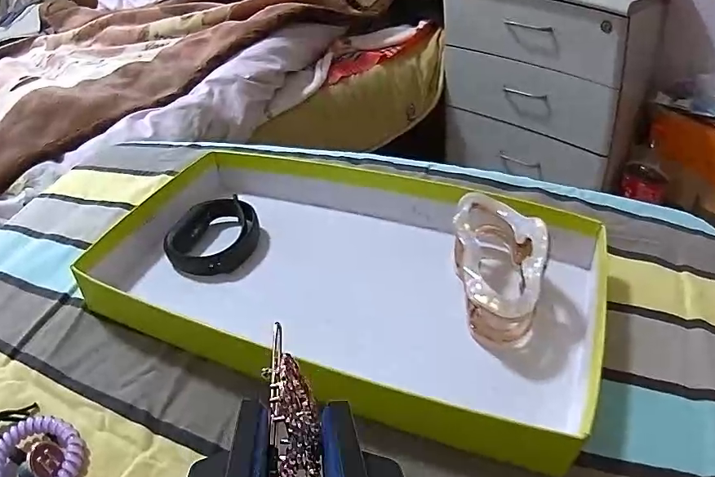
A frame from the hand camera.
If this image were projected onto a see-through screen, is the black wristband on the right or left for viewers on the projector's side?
left

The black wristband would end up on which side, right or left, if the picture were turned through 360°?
left

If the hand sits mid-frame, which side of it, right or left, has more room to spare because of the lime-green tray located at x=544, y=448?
left

